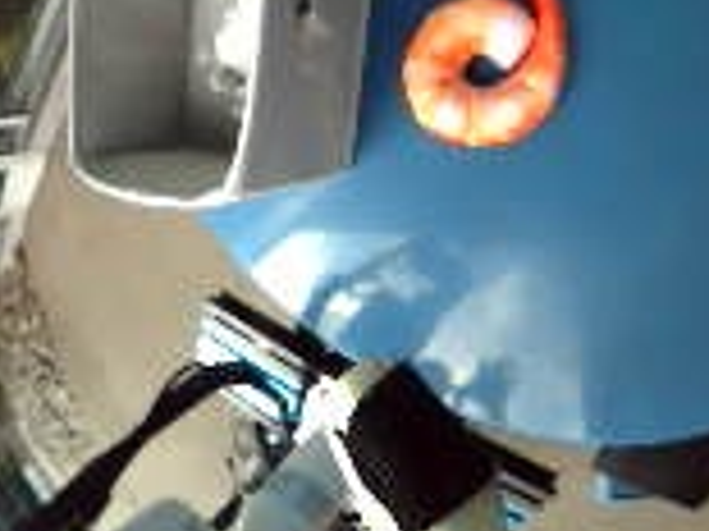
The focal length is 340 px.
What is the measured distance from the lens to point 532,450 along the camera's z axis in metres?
1.143

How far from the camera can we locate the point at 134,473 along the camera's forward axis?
9.761ft

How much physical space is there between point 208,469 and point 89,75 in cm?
271.1

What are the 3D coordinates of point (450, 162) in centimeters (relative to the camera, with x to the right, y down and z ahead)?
(8.3, -8.7, 28.9)

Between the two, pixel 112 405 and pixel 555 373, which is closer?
pixel 555 373

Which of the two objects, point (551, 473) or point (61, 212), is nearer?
point (551, 473)

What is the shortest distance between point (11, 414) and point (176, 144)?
7.898 m

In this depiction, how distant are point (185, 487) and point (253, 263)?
3.151m

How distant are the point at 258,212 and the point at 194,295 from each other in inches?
58.72

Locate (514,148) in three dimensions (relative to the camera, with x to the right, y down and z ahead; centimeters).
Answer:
(13.1, -9.2, 26.4)

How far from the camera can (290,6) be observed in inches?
6.78

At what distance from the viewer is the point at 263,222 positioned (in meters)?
0.386

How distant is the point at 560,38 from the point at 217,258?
5.105 feet

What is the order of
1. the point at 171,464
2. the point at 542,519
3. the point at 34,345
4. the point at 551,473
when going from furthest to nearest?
1. the point at 34,345
2. the point at 171,464
3. the point at 542,519
4. the point at 551,473

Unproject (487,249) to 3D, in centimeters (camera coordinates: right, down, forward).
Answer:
(11.6, -1.4, 29.8)

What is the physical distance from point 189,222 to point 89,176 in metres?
1.406

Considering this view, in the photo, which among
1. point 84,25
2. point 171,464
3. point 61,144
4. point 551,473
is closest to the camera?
point 84,25

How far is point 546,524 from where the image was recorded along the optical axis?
1.202 metres

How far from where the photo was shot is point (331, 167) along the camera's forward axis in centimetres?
29.3

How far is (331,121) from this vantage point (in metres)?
0.266

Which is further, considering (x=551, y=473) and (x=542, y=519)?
(x=542, y=519)

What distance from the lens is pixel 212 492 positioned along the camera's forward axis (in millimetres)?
2277

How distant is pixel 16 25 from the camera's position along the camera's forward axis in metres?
1.208
